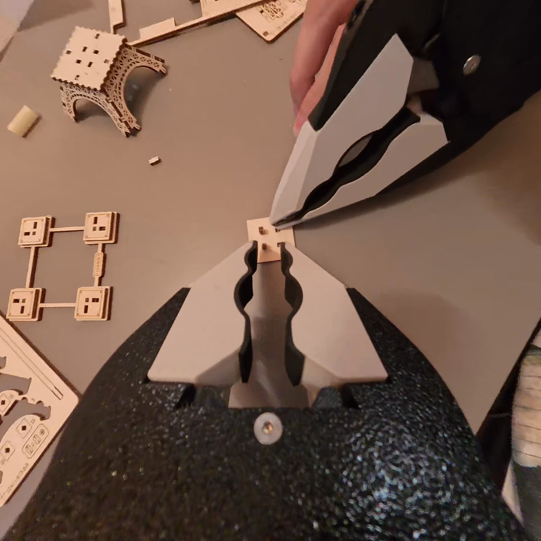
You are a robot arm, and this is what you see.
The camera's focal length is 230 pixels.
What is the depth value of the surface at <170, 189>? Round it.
18 cm
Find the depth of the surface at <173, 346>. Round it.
7 cm
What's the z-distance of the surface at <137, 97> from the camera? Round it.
20 cm
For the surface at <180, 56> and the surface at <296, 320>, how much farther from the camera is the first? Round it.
12 cm
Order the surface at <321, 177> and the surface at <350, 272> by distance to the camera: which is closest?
the surface at <321, 177>
